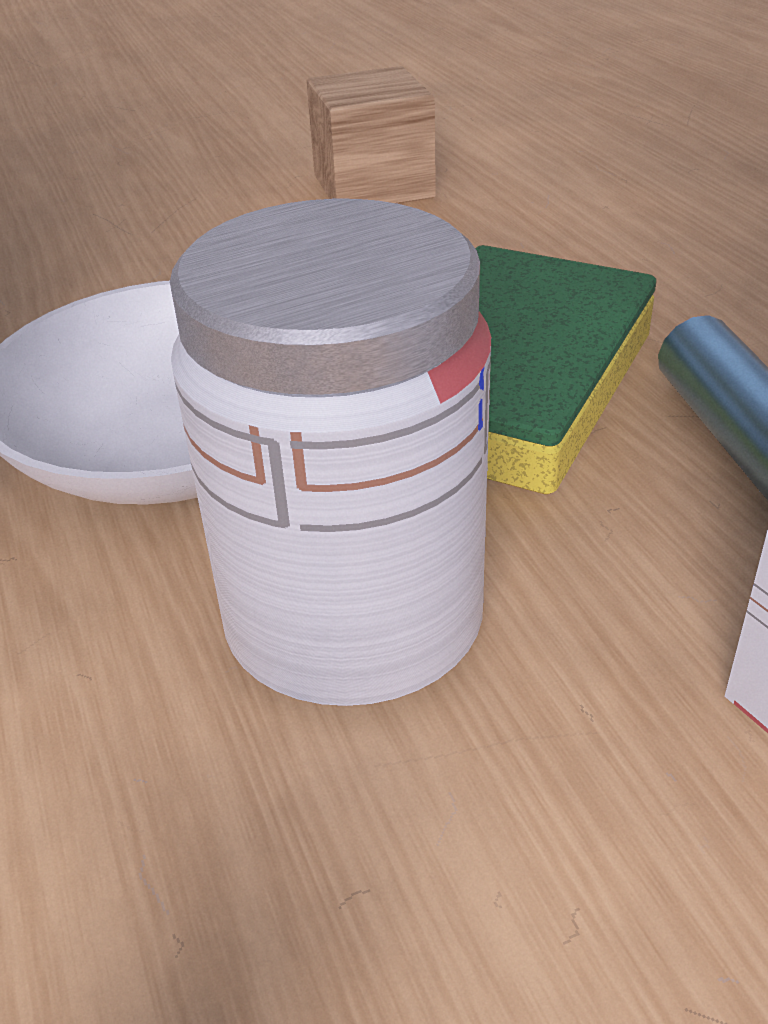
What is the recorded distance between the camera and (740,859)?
0.734ft

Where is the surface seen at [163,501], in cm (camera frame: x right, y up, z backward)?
(-6.5, 0.3, -30.5)

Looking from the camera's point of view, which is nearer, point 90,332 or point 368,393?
point 368,393

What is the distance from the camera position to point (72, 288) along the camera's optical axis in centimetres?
44.6

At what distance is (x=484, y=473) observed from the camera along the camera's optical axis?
240 mm

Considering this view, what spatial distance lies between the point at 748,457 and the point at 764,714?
9.3 cm

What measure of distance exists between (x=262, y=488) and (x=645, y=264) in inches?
11.23

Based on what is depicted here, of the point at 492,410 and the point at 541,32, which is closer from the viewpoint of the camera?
the point at 492,410

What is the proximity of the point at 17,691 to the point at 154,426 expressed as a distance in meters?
0.12

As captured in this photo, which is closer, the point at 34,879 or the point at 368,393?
the point at 368,393

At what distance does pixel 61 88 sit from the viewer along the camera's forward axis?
66.6 centimetres

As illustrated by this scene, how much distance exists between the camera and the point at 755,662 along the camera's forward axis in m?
0.24

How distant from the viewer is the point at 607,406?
14.18 inches

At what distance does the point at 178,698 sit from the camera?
0.870ft

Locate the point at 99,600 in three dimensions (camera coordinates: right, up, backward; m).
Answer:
(-0.081, -0.025, -0.295)

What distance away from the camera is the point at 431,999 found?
0.20m

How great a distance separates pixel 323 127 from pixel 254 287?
0.31 m
